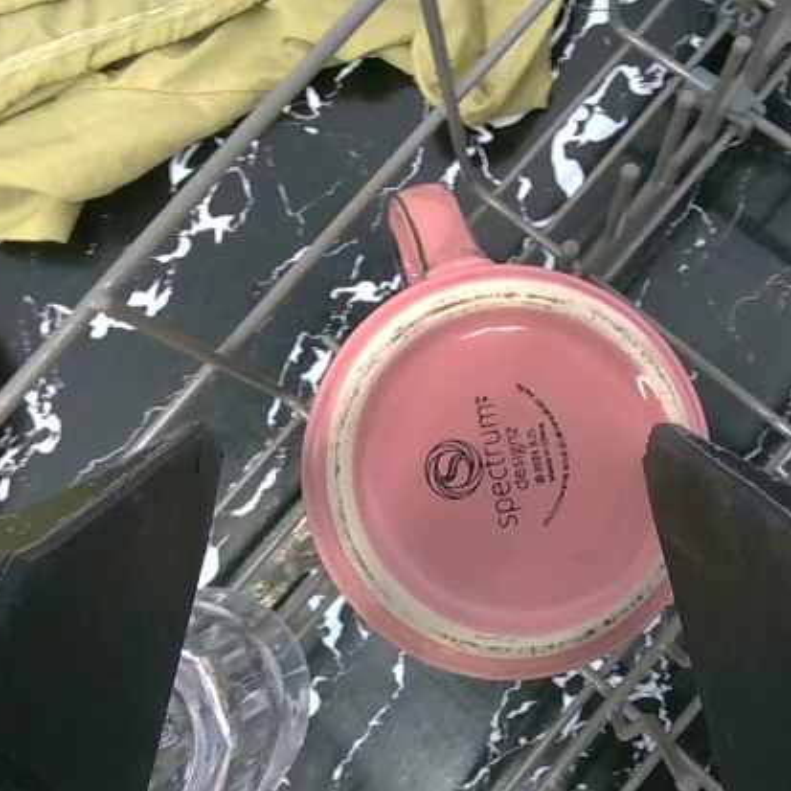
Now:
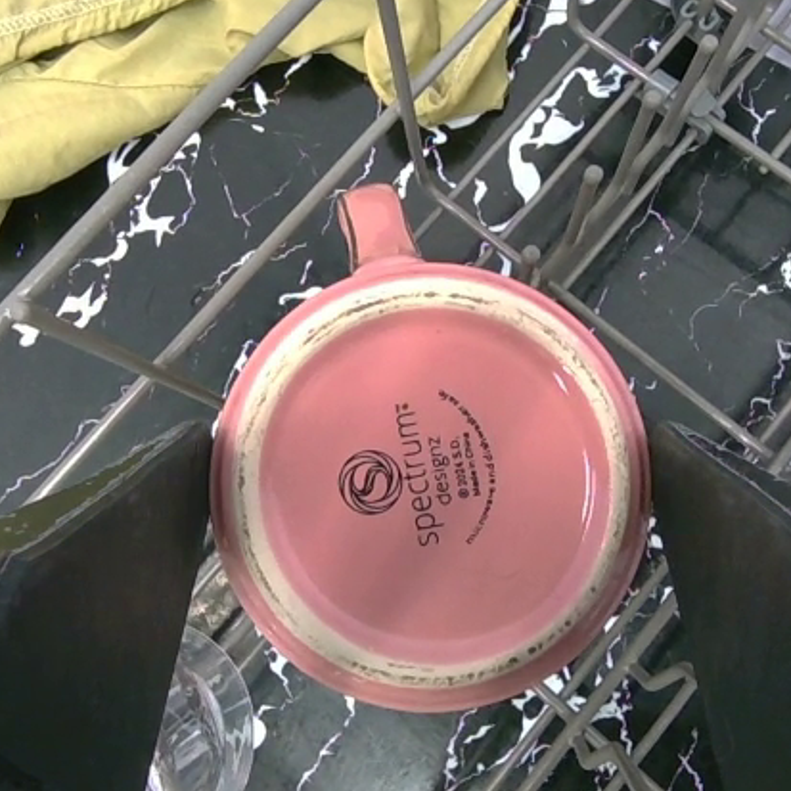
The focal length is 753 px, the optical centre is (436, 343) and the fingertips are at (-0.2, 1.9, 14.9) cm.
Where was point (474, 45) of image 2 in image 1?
[518, 46]
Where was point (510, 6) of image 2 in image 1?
[553, 8]
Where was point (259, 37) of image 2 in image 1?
[318, 46]
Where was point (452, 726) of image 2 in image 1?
[496, 701]
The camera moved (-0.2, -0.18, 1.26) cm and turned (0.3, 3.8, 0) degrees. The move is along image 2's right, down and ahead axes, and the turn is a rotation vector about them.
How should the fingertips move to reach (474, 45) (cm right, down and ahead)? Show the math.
Same point in image 1: (518, 46)
Lens distortion: small
Without the rotation = (518, 46) rotated by (-0.3, -3.8, 0) degrees = (468, 52)
Shift in y = 52 − 45 = 7 px, too small to triangulate
Depth ≈ 31.1 cm
Right of the camera = (x − centre x) × depth ÷ focal length = (474 − 436) × 31.1 ÷ 753 = 1.6 cm
Down from the camera = (y − centre y) × depth ÷ focal length = (45 − 343) × 31.1 ÷ 753 = -12.3 cm
Offset = (right, down, depth) − fingertips = (1.6, -12.3, 31.1) − (-0.2, 1.9, 14.9) = (1.8, -14.2, 16.2) cm
Between the fingers? no
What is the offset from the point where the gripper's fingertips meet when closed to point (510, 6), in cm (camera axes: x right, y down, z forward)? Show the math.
Same point in image 1: (553, 8)
Lens distortion: small
Without the rotation = (553, 8) rotated by (-0.3, -3.8, 0) degrees = (502, 15)
Shift in y = 15 − 6 = 9 px, too small to triangulate
Depth ≈ 31.4 cm
Right of the camera = (x − centre x) × depth ÷ focal length = (510 − 436) × 31.4 ÷ 753 = 3.1 cm
Down from the camera = (y − centre y) × depth ÷ focal length = (6 − 343) × 31.4 ÷ 753 = -14.1 cm
Offset = (right, down, depth) − fingertips = (3.1, -14.1, 31.4) − (-0.2, 1.9, 14.9) = (3.3, -16.0, 16.5) cm
Between the fingers? no
